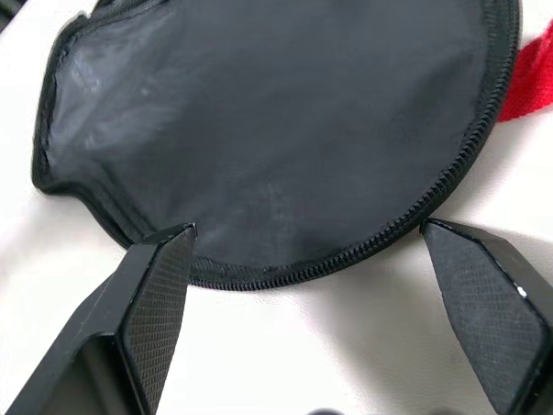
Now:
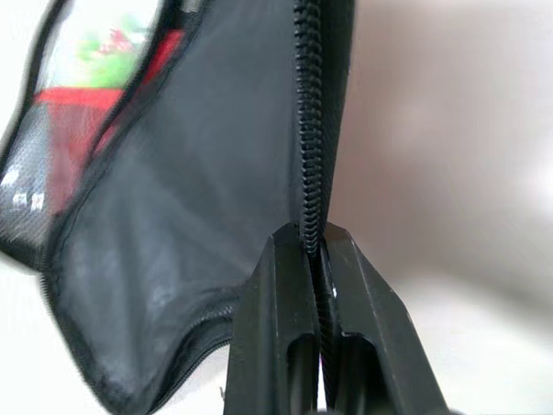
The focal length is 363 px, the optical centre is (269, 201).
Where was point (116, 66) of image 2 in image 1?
out of view
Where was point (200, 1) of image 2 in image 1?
out of view
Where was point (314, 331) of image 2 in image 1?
on the gripper
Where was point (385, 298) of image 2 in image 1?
on the gripper
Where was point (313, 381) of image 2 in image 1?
on the gripper
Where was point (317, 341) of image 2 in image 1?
on the gripper
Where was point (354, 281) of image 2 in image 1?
on the gripper
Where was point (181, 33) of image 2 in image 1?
out of view
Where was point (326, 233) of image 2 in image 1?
on the gripper
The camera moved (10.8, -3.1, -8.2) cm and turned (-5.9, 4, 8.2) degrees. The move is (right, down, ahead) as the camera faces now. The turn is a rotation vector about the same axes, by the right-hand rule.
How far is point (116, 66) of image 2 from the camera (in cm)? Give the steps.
In image 1: out of view, so can't triangulate
Depth by eye ≈ 19.0 cm
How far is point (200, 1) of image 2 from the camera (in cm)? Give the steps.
In image 1: out of view, so can't triangulate
Depth by eye ≈ 17.6 cm
